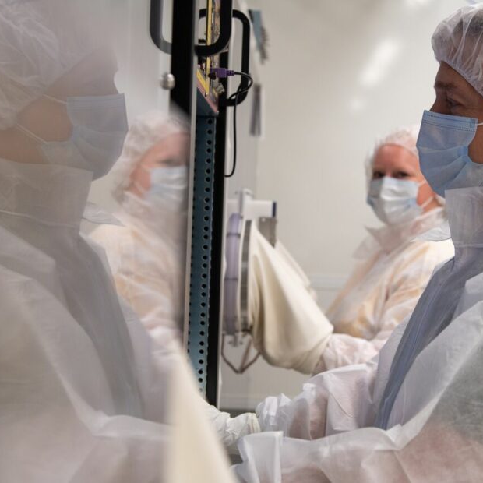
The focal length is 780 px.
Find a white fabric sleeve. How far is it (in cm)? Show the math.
Location: (284, 312)
Edges: (252, 230), (307, 372)
Span in pixels = sqrt((307 - 252)^2 + (372 - 230)^2) = 152 px
True span: about 34.4 cm
Depth = focal length * true span / span in pixels = 780 * 34.4 / 152 = 176.5 cm
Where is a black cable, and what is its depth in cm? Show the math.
Location: (235, 120)
Edges: (230, 177), (242, 72)
Span in pixels = sqrt((242 - 230)^2 + (177 - 72)^2) = 106 px
True span: about 18.9 cm
Depth = focal length * true span / span in pixels = 780 * 18.9 / 106 = 139.1 cm
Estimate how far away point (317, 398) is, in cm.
116.5
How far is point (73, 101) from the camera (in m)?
0.738
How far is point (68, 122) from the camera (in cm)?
73.0
